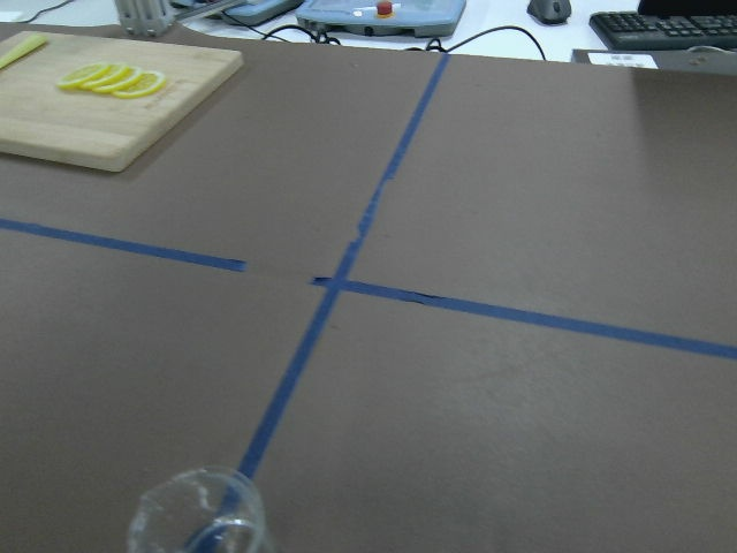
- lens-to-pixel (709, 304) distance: 33.8 centimetres
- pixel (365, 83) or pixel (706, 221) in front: pixel (706, 221)
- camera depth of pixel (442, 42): 83.4 centimetres
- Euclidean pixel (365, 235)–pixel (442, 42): 56.3 centimetres
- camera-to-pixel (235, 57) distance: 58.7 centimetres
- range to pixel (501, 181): 43.0 centimetres
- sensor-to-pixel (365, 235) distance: 39.8 centimetres
